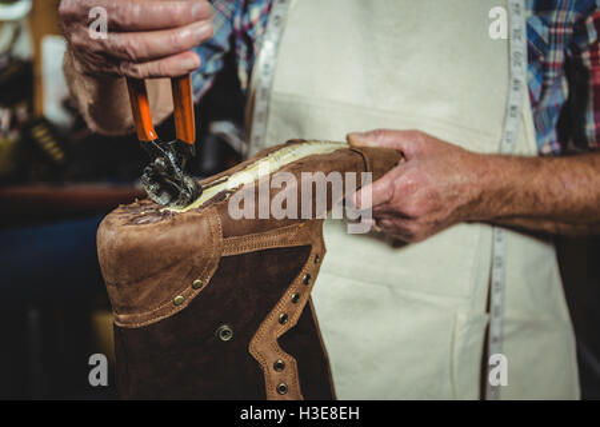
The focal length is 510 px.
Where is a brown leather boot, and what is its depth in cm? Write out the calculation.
Location: (226, 286)
Edges: (130, 398), (343, 144)
Size in the image = √((343 - 130)² + (398 - 144)²) = 331 px
Physical size ≈ 30.0 cm
Distance from the camera = focal length × physical size / size in the image = 510 × 30.0 / 331 = 46.2 cm
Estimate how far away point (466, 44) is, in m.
0.648
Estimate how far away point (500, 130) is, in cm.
66.0
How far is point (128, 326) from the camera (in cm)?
43.3
